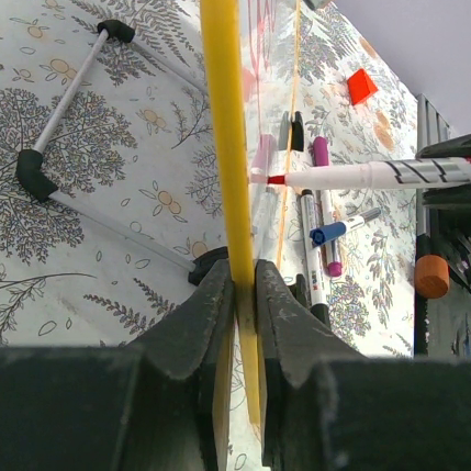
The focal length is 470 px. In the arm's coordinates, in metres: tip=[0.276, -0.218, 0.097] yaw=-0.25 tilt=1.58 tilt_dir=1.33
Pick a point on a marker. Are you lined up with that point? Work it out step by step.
Marker: at (424, 174)
Spot straight below the gripper: (111, 361)
Offset right in the picture: about 0.038 m
Offset up in the picture: about 0.030 m
Picture right, in the arm's axes = (cos(yaw), sin(yaw)) = (cos(-0.25), sin(-0.25)) = (0.969, -0.247)
Picture up, in the arm's axes = (-sin(yaw), cos(yaw)) = (0.247, 0.969)
Move = offset right * picture right + offset up * picture up = 0.038 * (0.969, -0.247) + 0.030 * (0.247, 0.969) = (0.044, 0.020) m
New position = tip + move = (0.276, -0.218) + (0.044, 0.020) = (0.320, -0.198) m
Distance to move = sqrt(0.044^2 + 0.020^2) = 0.048 m
Lined up (within 0.02 m)? 0.048 >= 0.02, so no
